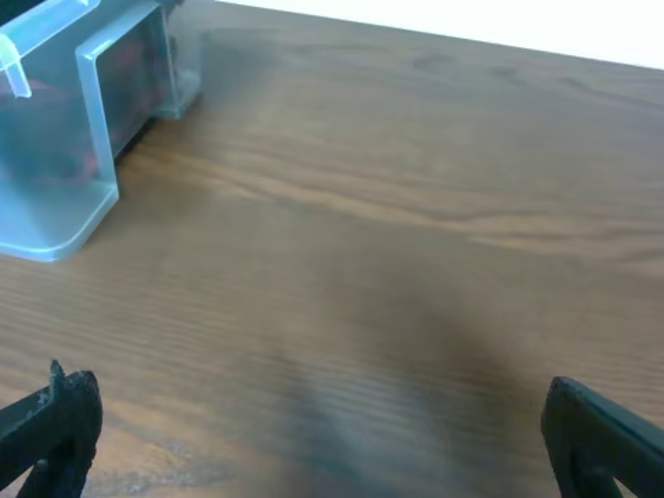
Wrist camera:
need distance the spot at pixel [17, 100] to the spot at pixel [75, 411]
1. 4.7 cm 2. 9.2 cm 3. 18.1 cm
3.
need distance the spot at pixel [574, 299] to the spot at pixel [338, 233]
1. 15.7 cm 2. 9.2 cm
1.
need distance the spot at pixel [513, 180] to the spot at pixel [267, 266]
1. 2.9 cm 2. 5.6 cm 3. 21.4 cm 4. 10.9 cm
3.
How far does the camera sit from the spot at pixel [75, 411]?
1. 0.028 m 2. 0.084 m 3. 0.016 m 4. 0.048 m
2.
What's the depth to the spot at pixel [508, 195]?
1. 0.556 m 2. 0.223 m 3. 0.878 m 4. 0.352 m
4.
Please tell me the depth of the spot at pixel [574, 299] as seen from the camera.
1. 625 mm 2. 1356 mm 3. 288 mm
3.
